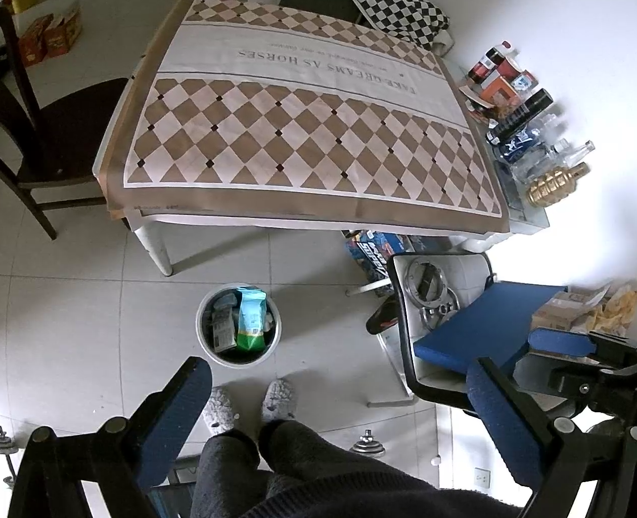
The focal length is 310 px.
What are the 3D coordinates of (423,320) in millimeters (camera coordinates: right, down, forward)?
(314, 185, 880)

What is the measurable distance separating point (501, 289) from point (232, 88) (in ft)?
3.283

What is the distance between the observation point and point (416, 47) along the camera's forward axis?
896 millimetres

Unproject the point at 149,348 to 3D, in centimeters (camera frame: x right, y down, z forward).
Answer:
(-62.6, 32.0, 99.0)

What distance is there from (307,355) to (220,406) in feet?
1.307

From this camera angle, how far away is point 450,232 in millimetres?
712

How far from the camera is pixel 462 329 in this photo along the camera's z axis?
31.73 inches

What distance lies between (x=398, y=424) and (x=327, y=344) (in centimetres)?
49.3

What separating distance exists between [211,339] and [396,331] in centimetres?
80.5

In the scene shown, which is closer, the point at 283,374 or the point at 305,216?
the point at 305,216

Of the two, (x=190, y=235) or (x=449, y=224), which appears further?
(x=190, y=235)

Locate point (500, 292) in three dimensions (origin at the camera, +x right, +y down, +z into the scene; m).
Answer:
(0.610, 0.110, 0.914)

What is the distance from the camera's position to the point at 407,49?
33.81 inches

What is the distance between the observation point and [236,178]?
499 mm

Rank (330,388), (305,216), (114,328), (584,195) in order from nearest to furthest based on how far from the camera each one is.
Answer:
(305,216) < (584,195) < (114,328) < (330,388)

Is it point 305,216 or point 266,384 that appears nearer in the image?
point 305,216

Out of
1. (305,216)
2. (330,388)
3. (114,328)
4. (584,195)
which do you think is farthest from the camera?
(330,388)

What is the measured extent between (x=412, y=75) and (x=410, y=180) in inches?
17.30

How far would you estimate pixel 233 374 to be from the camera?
3.496ft

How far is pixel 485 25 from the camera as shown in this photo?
95.4 centimetres

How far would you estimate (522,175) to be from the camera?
788 millimetres

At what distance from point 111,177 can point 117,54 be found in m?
1.725

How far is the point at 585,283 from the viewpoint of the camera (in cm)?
67.3
